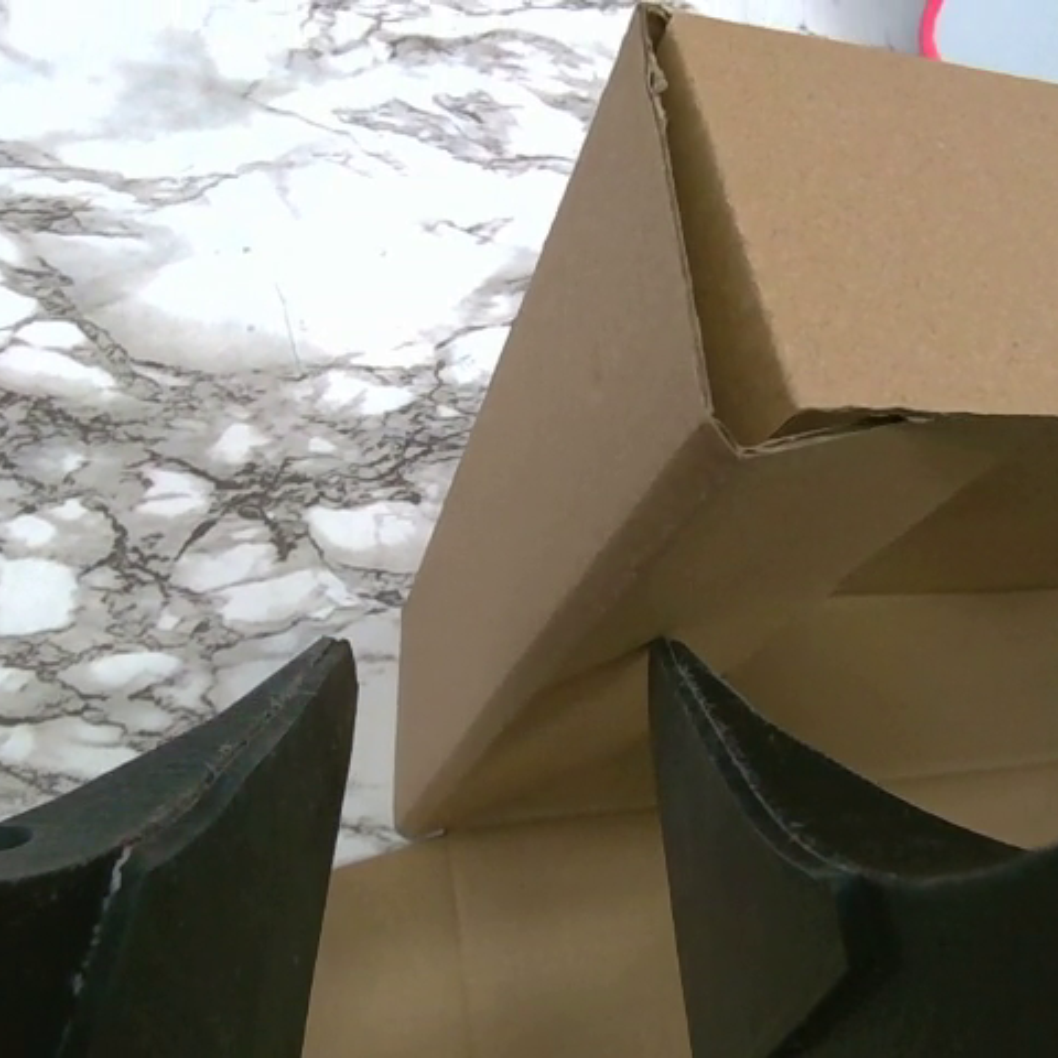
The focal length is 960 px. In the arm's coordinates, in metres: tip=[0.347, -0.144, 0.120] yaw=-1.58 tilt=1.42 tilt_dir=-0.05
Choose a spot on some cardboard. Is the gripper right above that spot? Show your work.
Cardboard: at (973, 419)
Spot straight below the gripper: (498, 660)
Offset right in the image ~ 0.032 m
Offset up in the image ~ 0.000 m
Image right, in the arm's axes = (cos(yaw), sin(yaw)) = (cos(-1.58), sin(-1.58)) = (-0.009, -1.000)
Image up, in the arm's axes = (-sin(yaw), cos(yaw)) = (1.000, -0.009)
Move = offset right * image right + offset up * image up = 0.032 * (-0.009, -1.000) + 0.000 * (1.000, -0.009) = (0.000, -0.032) m
New position = tip + move = (0.347, -0.144) + (0.000, -0.032) = (0.347, -0.176) m
Distance to move = sqrt(0.000**2 + (-0.032)**2) = 0.032 m
Lined up (within 0.02 m)? 0.032 >= 0.02, so no
